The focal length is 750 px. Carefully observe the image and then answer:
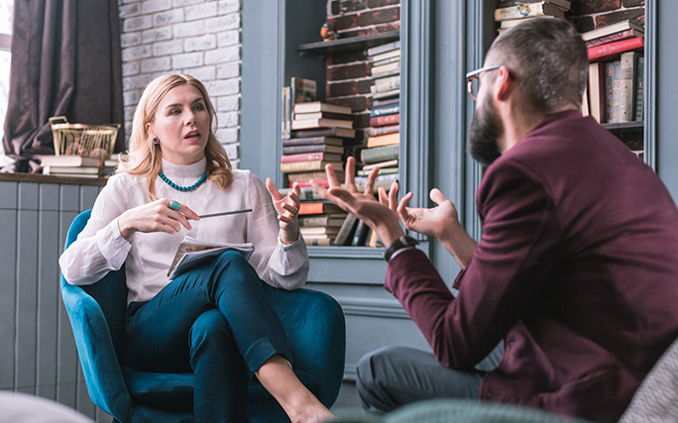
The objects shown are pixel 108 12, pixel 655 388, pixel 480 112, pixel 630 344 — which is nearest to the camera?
pixel 655 388

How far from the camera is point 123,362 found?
2.18 metres

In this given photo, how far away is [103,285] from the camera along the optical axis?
2.19m

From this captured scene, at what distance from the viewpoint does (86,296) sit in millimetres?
2014

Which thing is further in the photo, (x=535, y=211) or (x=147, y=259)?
(x=147, y=259)

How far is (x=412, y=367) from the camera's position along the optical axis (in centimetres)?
141

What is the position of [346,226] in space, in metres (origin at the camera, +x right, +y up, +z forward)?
(0.03, -0.07, 3.46)

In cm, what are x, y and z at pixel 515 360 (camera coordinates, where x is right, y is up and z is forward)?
(30, -26, 129)

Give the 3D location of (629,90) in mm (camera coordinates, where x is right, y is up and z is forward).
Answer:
(1073, 446, 2760)

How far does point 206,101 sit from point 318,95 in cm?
132

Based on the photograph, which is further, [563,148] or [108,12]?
[108,12]

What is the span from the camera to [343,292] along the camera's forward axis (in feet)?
11.1

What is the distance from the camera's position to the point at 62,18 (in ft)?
12.6

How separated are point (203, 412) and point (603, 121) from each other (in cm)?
185

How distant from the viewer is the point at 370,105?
144 inches

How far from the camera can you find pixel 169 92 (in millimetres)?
2455

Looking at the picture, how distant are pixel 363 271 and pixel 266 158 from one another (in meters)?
0.78

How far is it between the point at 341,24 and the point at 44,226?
172cm

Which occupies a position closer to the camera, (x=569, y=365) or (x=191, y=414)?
(x=569, y=365)

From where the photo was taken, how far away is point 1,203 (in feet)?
10.2

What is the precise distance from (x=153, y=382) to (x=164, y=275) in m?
0.42

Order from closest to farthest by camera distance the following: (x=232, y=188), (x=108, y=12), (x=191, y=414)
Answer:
(x=191, y=414) < (x=232, y=188) < (x=108, y=12)

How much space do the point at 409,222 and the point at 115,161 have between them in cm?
239
